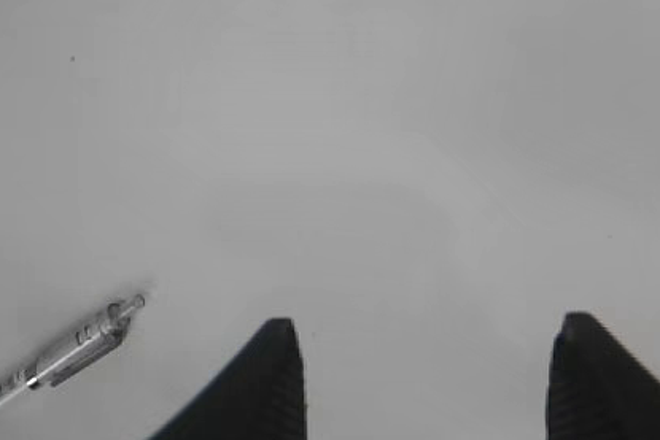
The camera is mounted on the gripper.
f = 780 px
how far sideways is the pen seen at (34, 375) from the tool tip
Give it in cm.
left 15.9 cm
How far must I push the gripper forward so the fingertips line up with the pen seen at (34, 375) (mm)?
roughly 170 mm
